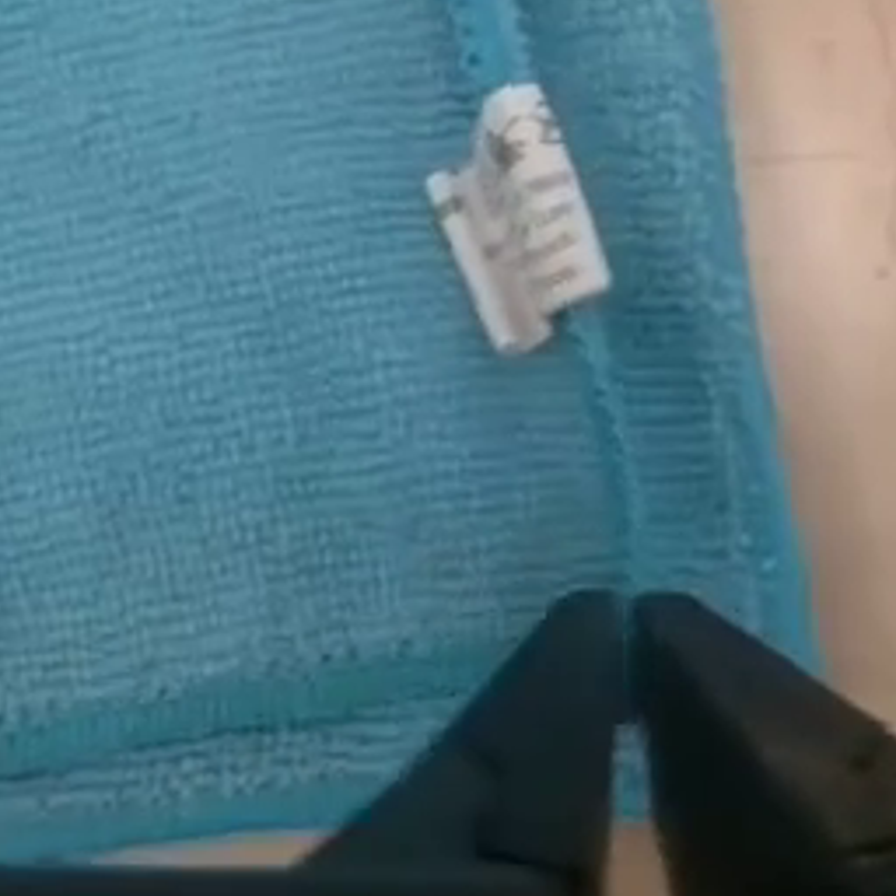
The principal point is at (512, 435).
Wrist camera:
Hey, could you tell me where the white tag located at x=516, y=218 sits relative to the gripper camera? Give me x, y, z in metres, with the axes defined as x right, y forward, z up. [0.000, 0.114, 0.022]
